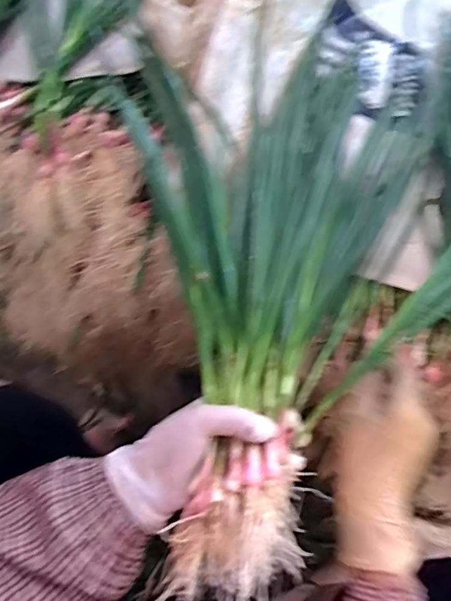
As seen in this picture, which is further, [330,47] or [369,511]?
[330,47]

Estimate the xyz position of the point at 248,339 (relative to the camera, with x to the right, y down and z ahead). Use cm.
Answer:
(2.1, 3.3, 40.8)

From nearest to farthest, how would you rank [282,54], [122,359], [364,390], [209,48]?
[364,390] < [209,48] < [282,54] < [122,359]

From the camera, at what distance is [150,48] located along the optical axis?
476 millimetres

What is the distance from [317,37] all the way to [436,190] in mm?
247

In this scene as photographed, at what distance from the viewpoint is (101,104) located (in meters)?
0.509

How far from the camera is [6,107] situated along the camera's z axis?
1.601 feet

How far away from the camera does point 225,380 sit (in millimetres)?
398

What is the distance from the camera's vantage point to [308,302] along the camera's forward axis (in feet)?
1.376

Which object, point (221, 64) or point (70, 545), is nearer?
point (70, 545)

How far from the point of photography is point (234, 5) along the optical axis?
0.481 meters

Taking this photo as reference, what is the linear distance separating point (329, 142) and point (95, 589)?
0.439 meters

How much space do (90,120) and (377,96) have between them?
350 mm

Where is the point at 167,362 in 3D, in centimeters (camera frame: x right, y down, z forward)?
(-6.9, 7.4, 57.5)

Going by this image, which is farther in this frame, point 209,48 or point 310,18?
point 310,18

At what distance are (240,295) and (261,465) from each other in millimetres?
144

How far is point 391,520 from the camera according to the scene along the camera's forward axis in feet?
1.222

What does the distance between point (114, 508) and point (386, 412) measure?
0.228 meters

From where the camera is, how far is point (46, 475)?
379 mm

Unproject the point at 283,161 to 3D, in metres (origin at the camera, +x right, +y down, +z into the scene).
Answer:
(0.065, -0.152, 0.488)

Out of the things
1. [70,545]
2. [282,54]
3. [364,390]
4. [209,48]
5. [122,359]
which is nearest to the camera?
[70,545]

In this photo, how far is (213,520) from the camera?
34.3cm

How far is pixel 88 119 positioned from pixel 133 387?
380mm
